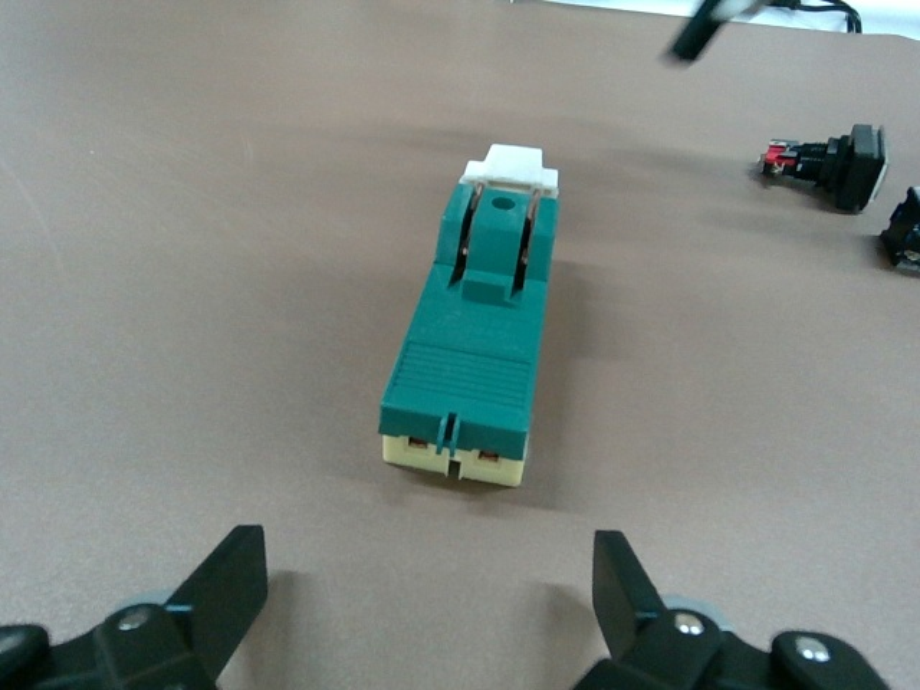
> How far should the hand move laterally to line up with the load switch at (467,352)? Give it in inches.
Right by 0.4 inches
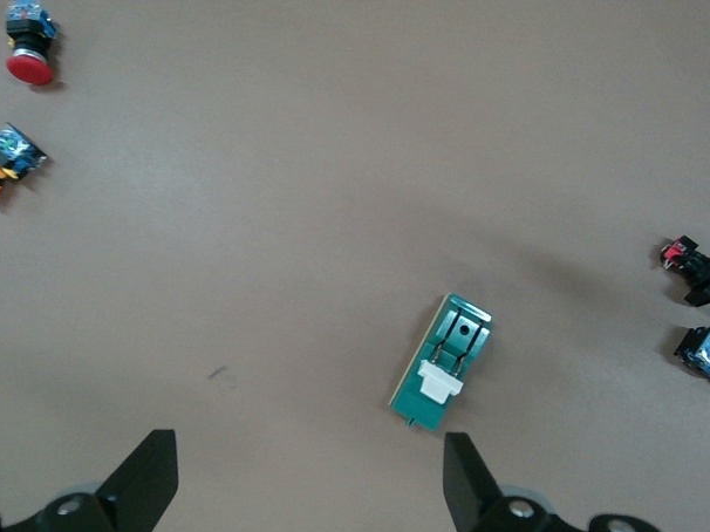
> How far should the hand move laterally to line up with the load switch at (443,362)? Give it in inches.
Right by 4.0 inches
